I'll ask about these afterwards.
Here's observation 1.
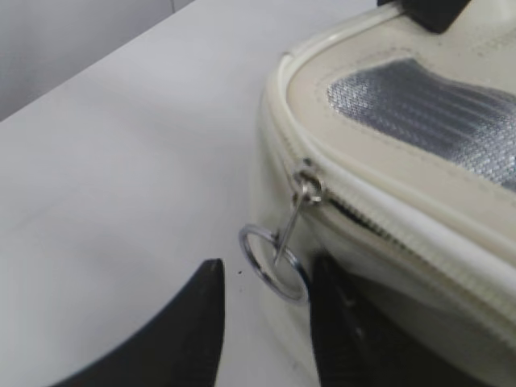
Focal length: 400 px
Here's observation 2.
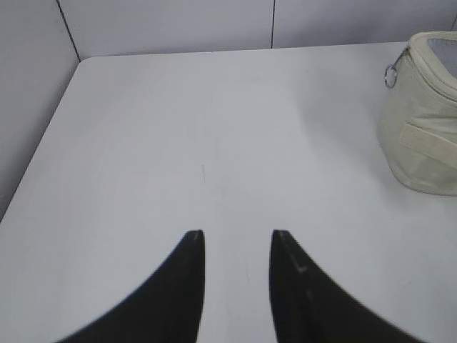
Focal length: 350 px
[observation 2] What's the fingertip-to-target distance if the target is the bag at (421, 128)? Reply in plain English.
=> Straight-line range from the fingertips to the bag at (421, 128): 0.36 meters.
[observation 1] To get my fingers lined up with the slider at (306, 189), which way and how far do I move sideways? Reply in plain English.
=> The left/right displacement of the slider at (306, 189) relative to the tool tip is 0.01 meters right.
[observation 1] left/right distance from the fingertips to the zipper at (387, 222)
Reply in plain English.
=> With respect to the gripper tips, the lateral displacement of the zipper at (387, 222) is 0.03 meters right.
